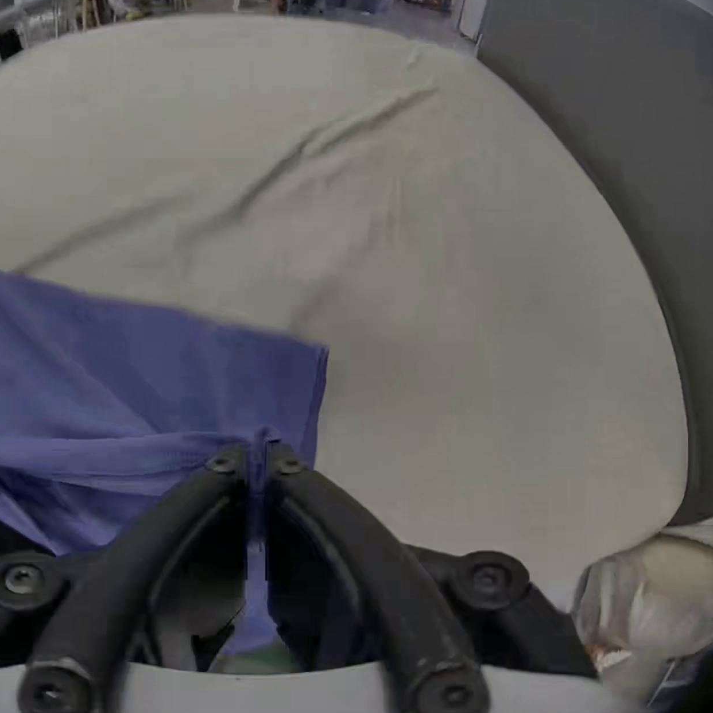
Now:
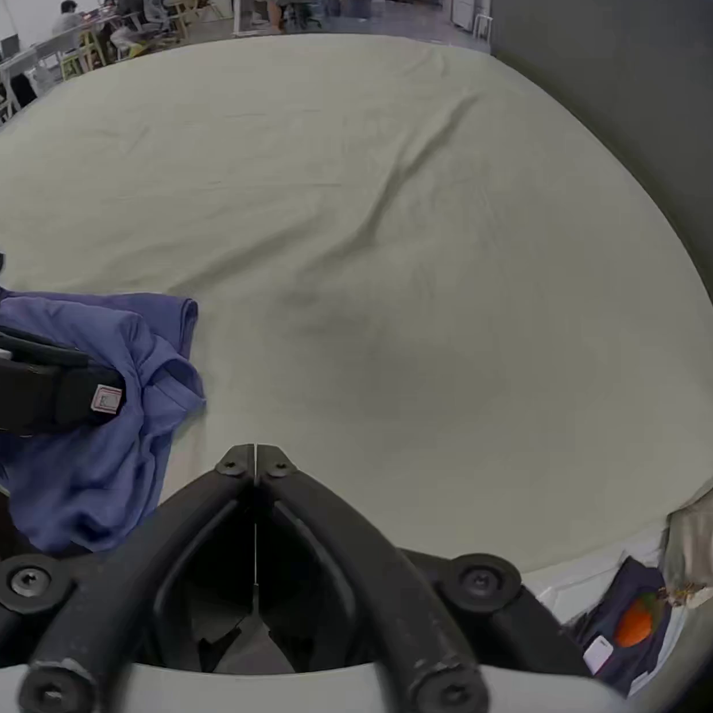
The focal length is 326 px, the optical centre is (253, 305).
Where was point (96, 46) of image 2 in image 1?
[93, 7]
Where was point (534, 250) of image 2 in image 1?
[442, 241]
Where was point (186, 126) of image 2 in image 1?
[125, 93]
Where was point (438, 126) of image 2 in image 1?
[376, 110]
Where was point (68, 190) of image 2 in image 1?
[5, 148]
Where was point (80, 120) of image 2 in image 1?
[41, 81]
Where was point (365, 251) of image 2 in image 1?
[236, 221]
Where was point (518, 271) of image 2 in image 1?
[412, 260]
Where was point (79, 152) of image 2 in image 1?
[27, 113]
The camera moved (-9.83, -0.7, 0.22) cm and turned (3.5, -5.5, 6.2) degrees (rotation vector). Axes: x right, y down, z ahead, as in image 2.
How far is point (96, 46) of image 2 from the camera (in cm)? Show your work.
In image 1: (93, 7)
Lens distortion: too large to triangulate
Depth ~ 335.5 cm
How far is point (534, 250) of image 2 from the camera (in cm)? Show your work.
In image 1: (442, 241)
Lens distortion: too large to triangulate
Depth ~ 26.0 cm
